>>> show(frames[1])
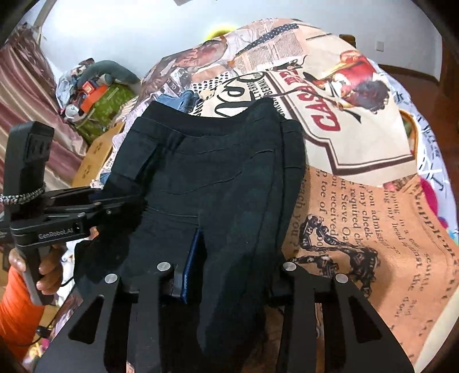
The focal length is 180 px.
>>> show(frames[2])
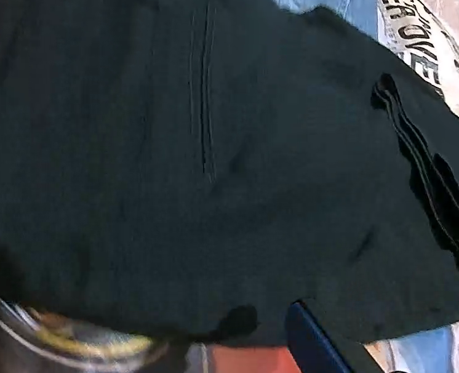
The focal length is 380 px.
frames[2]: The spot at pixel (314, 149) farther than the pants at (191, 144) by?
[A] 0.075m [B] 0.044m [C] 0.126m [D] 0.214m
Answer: B
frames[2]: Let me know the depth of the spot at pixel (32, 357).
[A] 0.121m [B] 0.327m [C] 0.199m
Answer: A
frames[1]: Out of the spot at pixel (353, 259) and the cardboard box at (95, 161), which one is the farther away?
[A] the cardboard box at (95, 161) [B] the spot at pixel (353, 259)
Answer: A
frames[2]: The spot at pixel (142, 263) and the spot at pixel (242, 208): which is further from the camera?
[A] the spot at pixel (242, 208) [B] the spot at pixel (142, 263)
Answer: A
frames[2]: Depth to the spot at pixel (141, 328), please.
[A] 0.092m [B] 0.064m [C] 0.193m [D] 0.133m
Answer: D
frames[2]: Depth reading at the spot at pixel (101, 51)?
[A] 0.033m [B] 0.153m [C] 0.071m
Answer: B
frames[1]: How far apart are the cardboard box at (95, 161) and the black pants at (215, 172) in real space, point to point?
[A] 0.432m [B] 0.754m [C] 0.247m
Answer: B
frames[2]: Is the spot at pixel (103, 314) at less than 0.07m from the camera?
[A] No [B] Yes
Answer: A
